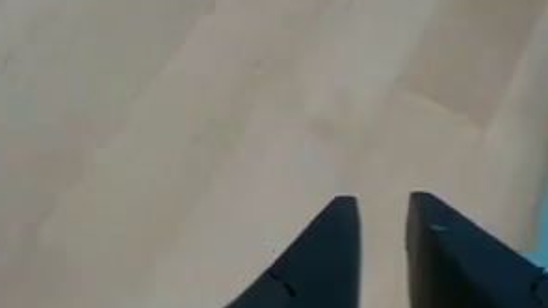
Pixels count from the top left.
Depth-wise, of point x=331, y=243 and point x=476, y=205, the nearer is point x=331, y=243.
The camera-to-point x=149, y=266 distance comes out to 26 cm.
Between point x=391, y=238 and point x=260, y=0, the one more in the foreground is point x=391, y=238.
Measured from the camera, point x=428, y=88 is 29 cm away.
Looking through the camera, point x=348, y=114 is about 29 cm away.
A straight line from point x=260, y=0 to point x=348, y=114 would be 8 cm long.
